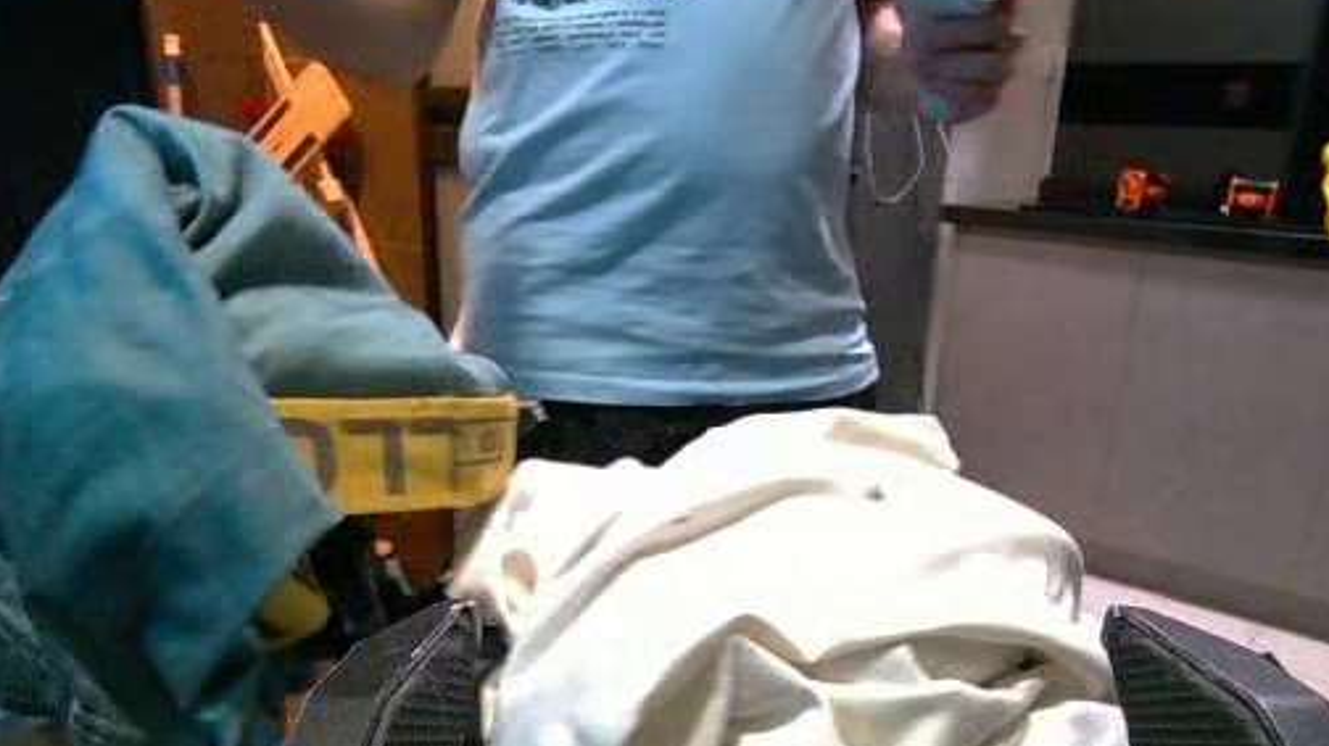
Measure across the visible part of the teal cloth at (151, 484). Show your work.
Real span ≈ 15.1 cm
Edge pixels: (5, 707), (327, 218)
Apparent span = √((327 - 5)² + (707 - 218)²) = 585 px
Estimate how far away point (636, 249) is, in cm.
86.9
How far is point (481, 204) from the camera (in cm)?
89.8
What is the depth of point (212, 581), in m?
0.24
